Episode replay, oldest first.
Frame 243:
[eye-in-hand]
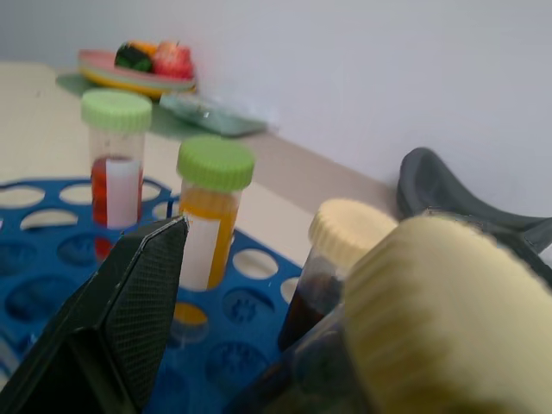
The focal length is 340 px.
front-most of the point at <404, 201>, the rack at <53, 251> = rack at <53, 251>
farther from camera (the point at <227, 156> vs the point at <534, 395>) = point at <227, 156>
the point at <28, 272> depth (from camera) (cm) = 15.4
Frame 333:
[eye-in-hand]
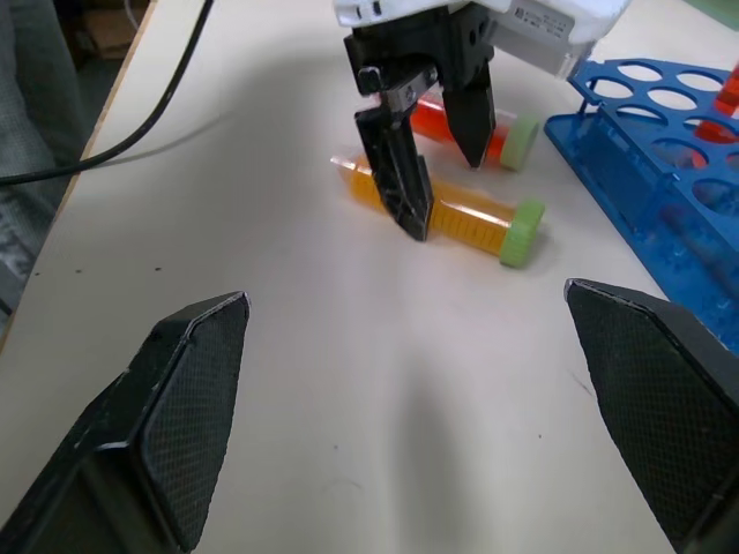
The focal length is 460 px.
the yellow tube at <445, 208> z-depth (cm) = 22.9
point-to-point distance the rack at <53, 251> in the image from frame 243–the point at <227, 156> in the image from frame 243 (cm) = 10.3
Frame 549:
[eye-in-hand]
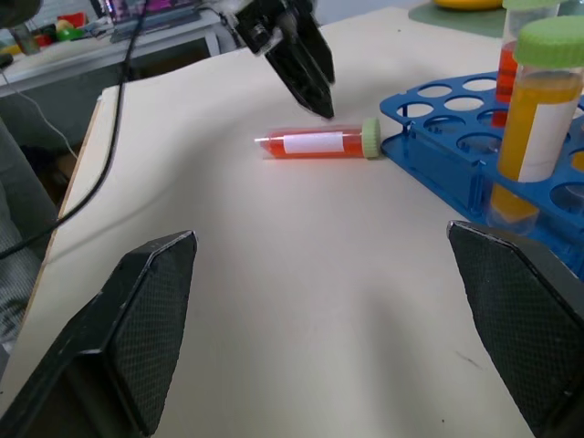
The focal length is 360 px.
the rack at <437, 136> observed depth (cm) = 24.4
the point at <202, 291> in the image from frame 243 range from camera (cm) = 17.7
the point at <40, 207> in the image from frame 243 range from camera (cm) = 20.0
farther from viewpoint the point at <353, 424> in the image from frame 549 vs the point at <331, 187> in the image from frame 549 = point at <331, 187> in the image from frame 549
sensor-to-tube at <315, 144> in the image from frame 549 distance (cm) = 32.1
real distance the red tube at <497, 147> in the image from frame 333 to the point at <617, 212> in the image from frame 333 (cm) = 7.7
